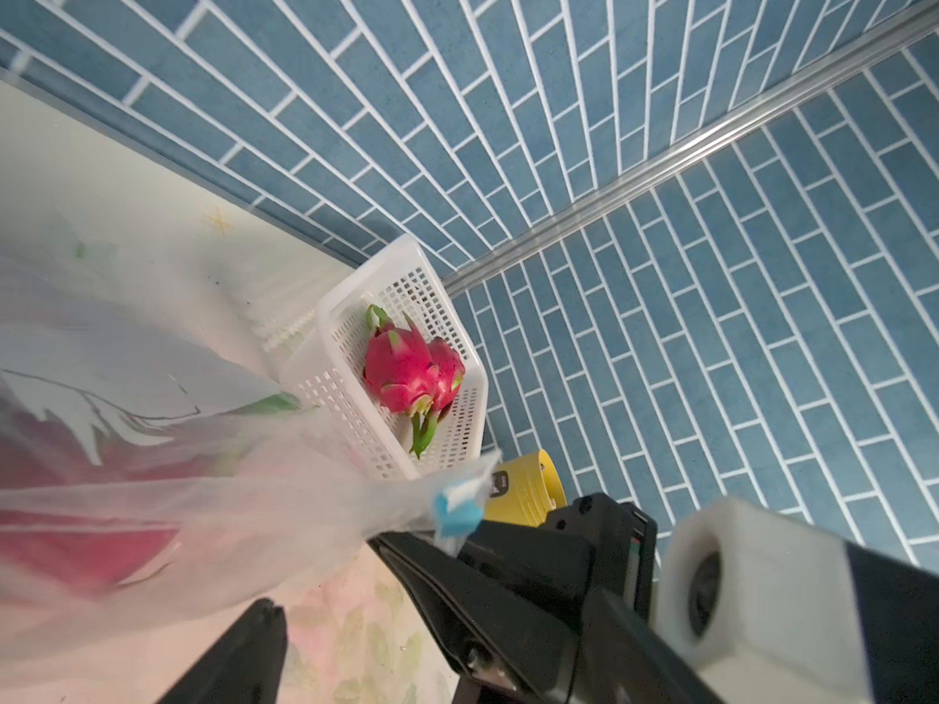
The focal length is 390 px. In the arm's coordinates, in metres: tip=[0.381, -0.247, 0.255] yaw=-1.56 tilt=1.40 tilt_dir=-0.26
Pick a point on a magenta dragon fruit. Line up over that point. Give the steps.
Magenta dragon fruit: at (412, 372)
Where the gripper would land: (12, 699)
Gap right in the image ≈ 0.176 m
Gap up in the image ≈ 0.304 m
Image right, in the arm's axes = (cos(yaw), sin(yaw)) = (cos(-1.56), sin(-1.56)) = (0.011, -1.000)
Image up, in the arm's axes = (-sin(yaw), cos(yaw)) = (1.000, 0.011)
Move = gap right × image right + gap up × image up = 0.176 × (0.011, -1.000) + 0.304 × (1.000, 0.011) = (0.306, -0.173) m
New position = tip + move = (0.381, -0.247) + (0.306, -0.173) = (0.687, -0.420) m
Distance to move = √(0.306² + (-0.173)²) = 0.352 m
Lined up to begin with (within 0.02 m)? 0.352 ≥ 0.02, so no
